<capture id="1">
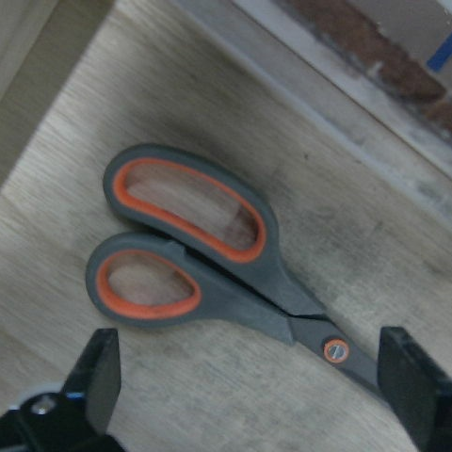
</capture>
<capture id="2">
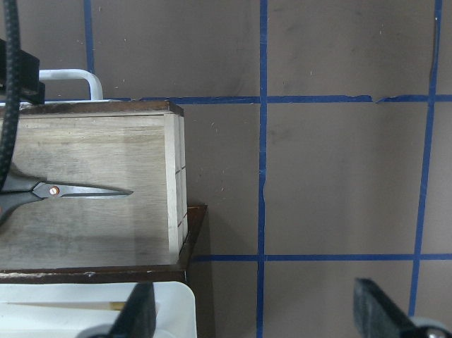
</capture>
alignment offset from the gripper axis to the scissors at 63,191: left: 6.2 inches, up: 1.0 inches
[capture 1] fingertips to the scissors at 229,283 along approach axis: 0.9 inches
